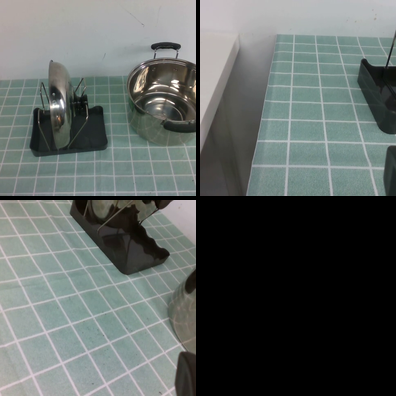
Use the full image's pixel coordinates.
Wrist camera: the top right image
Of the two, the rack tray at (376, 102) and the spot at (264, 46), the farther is the spot at (264, 46).
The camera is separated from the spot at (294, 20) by 58 cm.
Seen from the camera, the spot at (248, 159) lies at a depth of 87 cm.
